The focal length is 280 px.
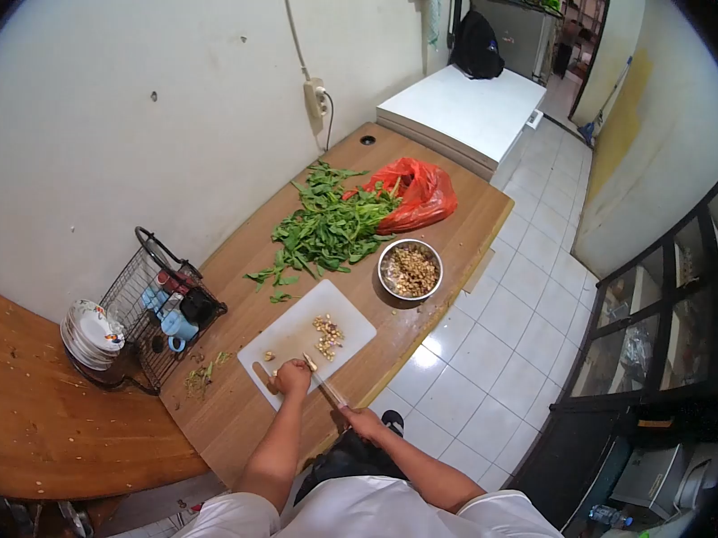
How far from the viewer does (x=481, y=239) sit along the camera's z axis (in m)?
0.861

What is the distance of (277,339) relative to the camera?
760mm

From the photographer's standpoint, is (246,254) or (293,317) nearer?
(293,317)

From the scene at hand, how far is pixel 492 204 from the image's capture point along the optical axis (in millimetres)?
911

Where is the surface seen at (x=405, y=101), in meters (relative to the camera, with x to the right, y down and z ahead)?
(0.216, -0.759, 1.067)

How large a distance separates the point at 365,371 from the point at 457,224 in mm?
558

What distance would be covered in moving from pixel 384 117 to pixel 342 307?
0.862 m

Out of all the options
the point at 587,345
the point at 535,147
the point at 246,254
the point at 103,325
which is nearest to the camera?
the point at 103,325

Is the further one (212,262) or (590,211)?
(590,211)

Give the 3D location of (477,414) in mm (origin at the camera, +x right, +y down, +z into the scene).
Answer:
(640, 767, 1222)

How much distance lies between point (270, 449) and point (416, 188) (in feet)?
2.548

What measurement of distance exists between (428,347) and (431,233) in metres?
0.776

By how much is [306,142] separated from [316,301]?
1.984ft

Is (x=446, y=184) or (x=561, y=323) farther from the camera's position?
(x=561, y=323)

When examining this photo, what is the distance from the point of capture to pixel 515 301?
1.470 m

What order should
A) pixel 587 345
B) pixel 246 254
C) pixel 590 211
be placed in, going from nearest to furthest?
pixel 246 254
pixel 587 345
pixel 590 211

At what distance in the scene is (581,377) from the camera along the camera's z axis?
1.135 m

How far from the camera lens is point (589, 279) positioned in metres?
1.442

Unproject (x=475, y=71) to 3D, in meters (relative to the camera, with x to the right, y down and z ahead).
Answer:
(0.650, -1.091, 1.126)

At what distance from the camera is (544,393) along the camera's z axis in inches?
47.10

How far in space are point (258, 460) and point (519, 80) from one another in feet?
6.726

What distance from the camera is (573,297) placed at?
1.413 meters

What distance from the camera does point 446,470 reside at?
37.2 cm
